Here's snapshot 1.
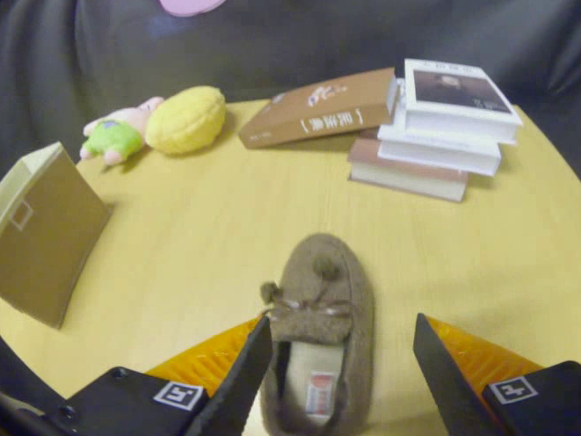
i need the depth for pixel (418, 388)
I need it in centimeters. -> 19.6 centimetres
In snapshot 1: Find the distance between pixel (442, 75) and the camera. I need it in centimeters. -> 38.2 centimetres
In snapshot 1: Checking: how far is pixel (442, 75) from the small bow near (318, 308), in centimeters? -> 45.8 centimetres
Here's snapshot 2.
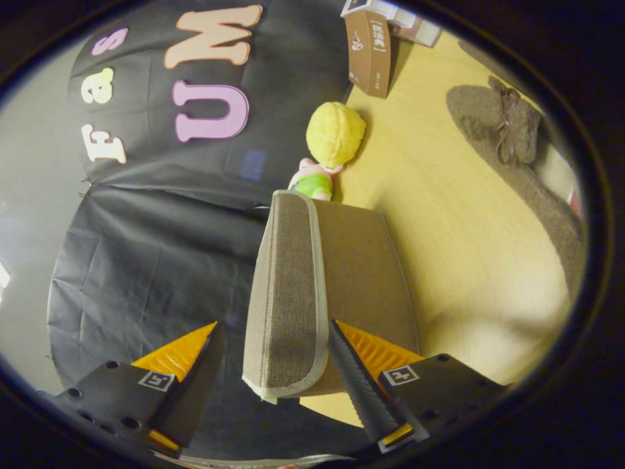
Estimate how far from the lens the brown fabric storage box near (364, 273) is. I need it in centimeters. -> 23.6 centimetres
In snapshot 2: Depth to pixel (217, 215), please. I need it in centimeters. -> 89.1 centimetres
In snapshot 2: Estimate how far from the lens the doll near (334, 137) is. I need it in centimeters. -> 39.0 centimetres
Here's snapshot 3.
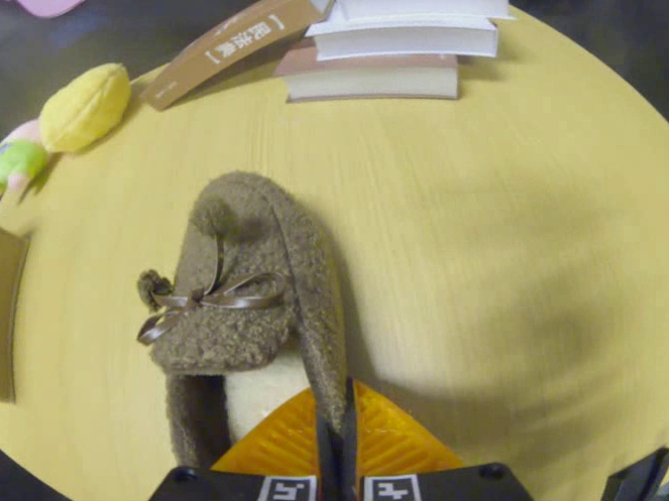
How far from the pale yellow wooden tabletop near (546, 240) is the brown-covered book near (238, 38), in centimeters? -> 34.3 centimetres
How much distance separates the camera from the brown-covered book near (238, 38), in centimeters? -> 26.0 centimetres
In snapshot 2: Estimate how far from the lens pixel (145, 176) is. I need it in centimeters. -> 80.2 centimetres
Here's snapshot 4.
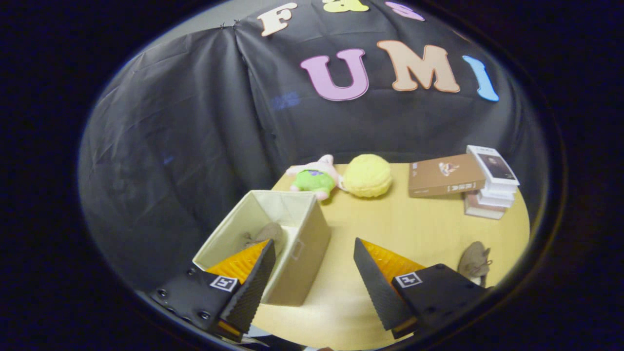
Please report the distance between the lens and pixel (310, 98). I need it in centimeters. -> 68.7 centimetres
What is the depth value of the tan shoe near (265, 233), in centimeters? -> 39.6 centimetres
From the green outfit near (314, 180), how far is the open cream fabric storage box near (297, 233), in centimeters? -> 28.2 centimetres
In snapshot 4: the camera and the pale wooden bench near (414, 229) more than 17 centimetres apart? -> yes
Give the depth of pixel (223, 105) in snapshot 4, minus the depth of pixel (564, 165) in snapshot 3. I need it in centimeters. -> 42.6 centimetres
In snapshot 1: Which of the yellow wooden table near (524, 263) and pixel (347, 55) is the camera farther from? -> pixel (347, 55)
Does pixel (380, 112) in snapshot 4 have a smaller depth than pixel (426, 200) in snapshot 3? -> no
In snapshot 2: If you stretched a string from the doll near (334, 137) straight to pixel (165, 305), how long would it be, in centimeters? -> 90.4 centimetres
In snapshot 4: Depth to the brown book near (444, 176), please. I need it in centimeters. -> 37.9 centimetres
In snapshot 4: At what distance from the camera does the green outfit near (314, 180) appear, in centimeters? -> 51.2 centimetres
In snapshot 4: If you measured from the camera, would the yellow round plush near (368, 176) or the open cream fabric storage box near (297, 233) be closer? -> the open cream fabric storage box
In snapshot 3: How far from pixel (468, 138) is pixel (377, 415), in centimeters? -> 22.6 centimetres
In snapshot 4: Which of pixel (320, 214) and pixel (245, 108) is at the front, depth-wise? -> pixel (320, 214)
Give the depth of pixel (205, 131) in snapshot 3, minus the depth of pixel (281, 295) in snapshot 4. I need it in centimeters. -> 11.8 centimetres
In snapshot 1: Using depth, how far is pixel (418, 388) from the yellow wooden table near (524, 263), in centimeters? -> 20.1 centimetres
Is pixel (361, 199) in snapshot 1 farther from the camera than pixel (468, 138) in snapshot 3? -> yes
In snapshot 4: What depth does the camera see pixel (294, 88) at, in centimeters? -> 67.0 centimetres
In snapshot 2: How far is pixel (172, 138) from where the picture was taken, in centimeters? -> 67.1 centimetres
